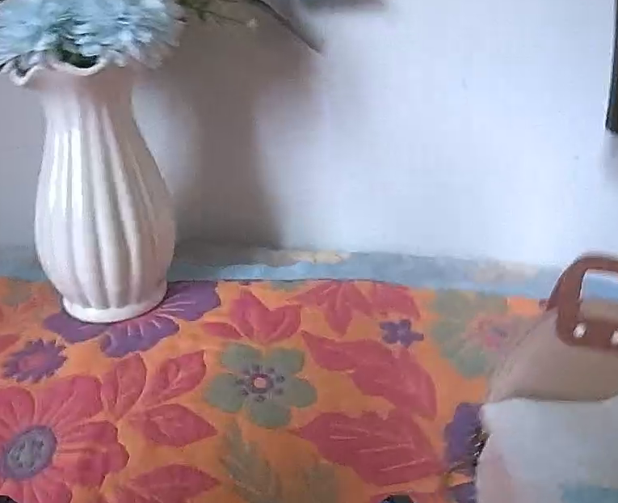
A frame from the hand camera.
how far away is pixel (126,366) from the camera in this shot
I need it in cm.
26.6 centimetres.

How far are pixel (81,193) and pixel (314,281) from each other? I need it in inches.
6.8 inches.

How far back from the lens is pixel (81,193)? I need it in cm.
26.6 centimetres.

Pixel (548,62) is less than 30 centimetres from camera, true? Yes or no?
No.

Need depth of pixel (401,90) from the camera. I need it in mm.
383 millimetres.

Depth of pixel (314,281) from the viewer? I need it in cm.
35.9 centimetres.

